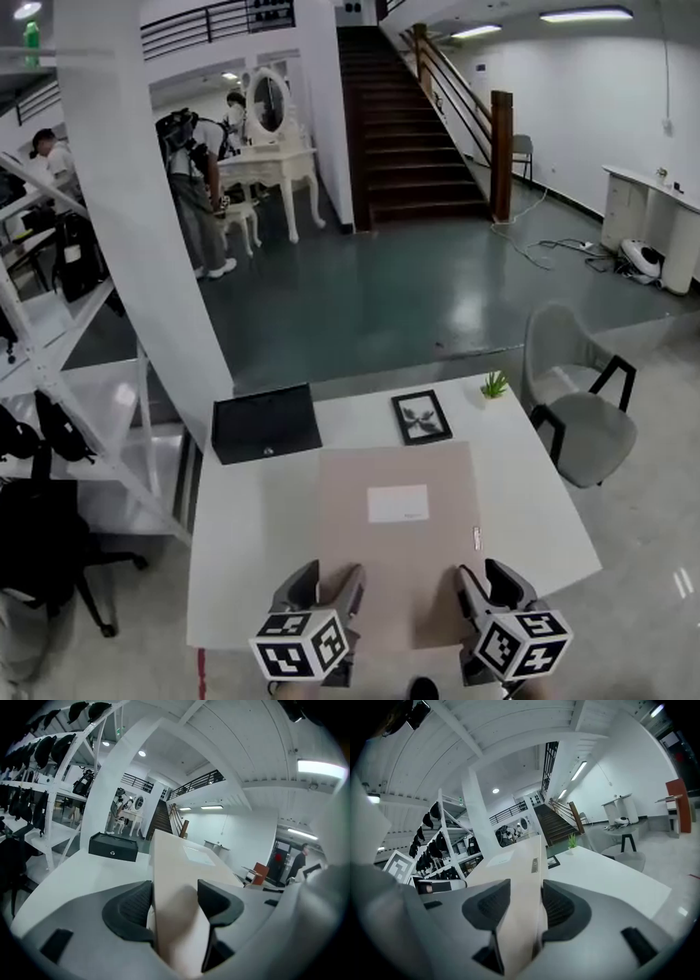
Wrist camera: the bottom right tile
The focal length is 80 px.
* **closest between the spot at (532, 855) and the spot at (504, 783):** the spot at (532, 855)
* **closest between the parcel at (516, 880) and the spot at (554, 861):** the parcel at (516, 880)
* **closest between the spot at (517, 769) and the spot at (528, 858):** the spot at (528, 858)
* **closest between the spot at (476, 881) and the spot at (474, 814):** the spot at (476, 881)
* **the spot at (517, 769)–the parcel at (516, 880) distance:** 7.241 m
* **point-to-point distance the spot at (528, 858)–the spot at (504, 783):** 7.647 m
